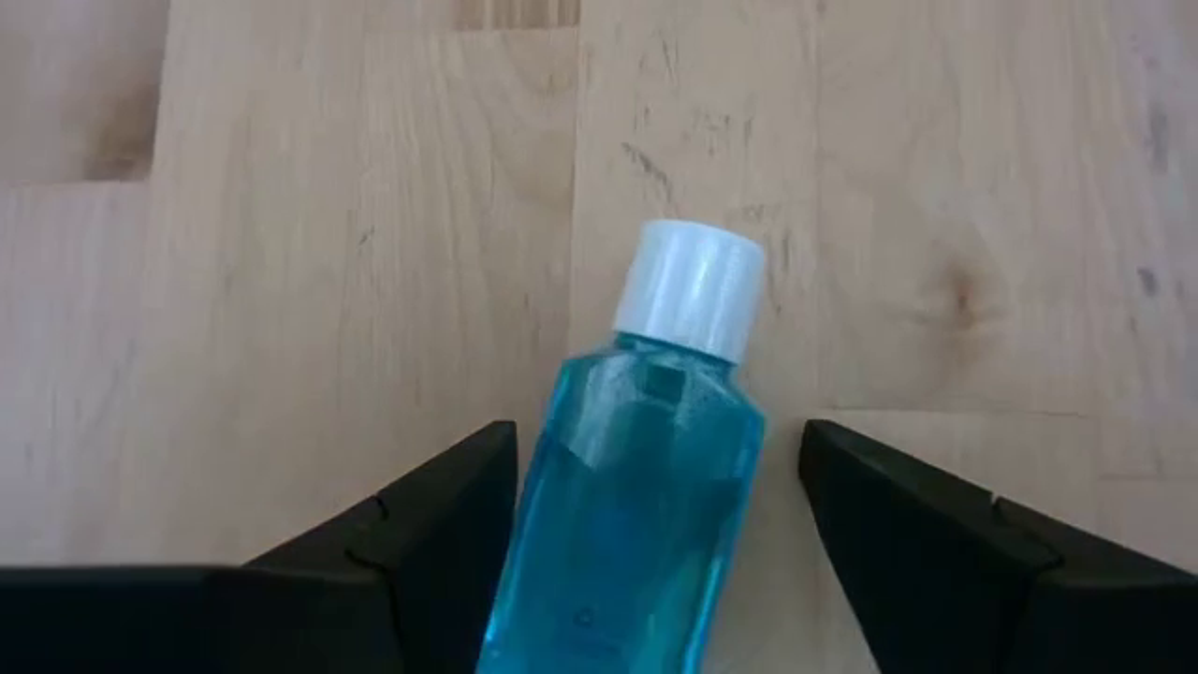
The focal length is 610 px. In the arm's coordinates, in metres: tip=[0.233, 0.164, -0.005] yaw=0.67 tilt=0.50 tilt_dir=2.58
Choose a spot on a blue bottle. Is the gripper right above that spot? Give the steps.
Blue bottle: pixel (628, 506)
Where the gripper would land: (660, 441)
Error right in the image ≈ -0.003 m
Error up in the image ≈ -0.009 m
Image right, in the arm's axes = (cos(yaw), sin(yaw)) = (cos(0.67), sin(0.67)) = (0.784, 0.621)
Image up, in the arm's axes = (-sin(yaw), cos(yaw)) = (-0.621, 0.784)
Move = error right · image right + error up · image up = -0.003 · (0.784, 0.621) + (-0.009) · (-0.621, 0.784) = (0.003, -0.009) m
Target = tip + move = (0.233, 0.164) + (0.003, -0.009) = (0.236, 0.155) m
Length of the move = √(0.003² + (-0.009)²) = 0.009 m
Lined up (within 0.02 m)? 0.009 < 0.02, so yes
